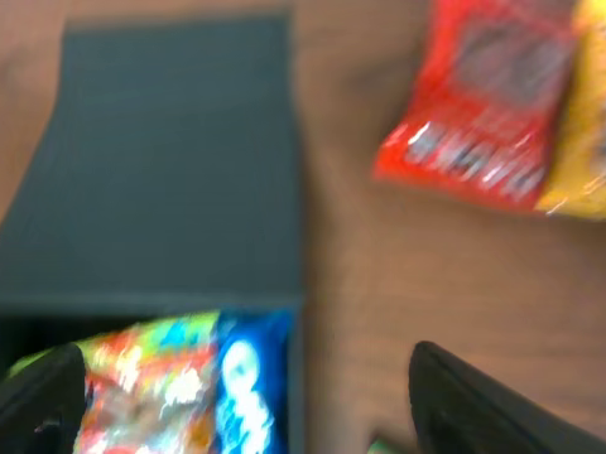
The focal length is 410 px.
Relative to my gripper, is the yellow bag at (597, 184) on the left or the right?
Right.

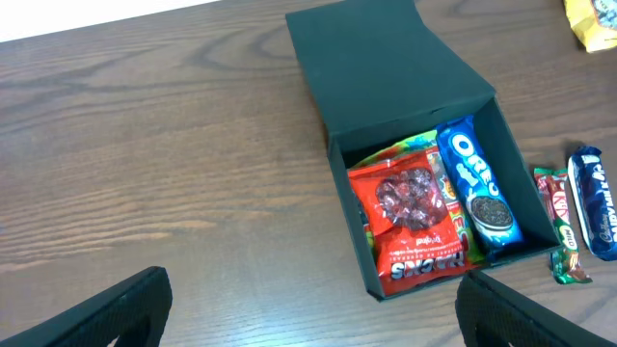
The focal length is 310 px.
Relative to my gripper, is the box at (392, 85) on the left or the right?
Right.

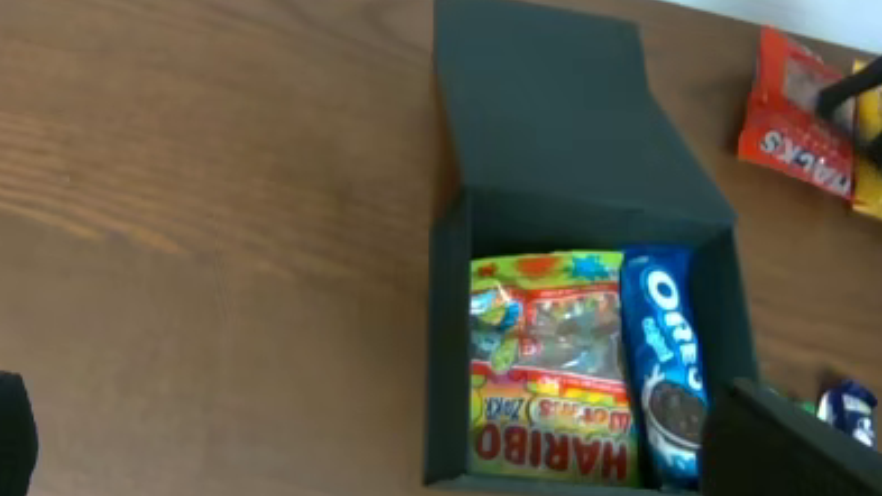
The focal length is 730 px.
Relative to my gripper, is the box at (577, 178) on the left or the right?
Right.

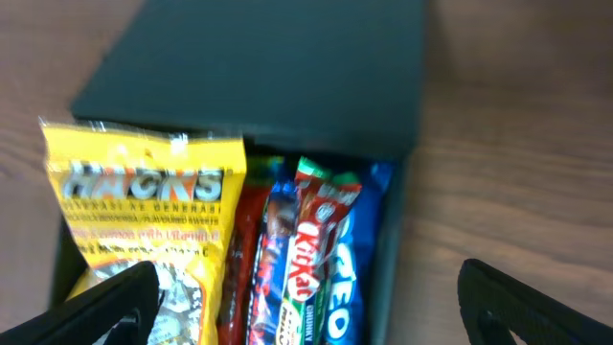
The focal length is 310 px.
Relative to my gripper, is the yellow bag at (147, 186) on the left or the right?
Left.

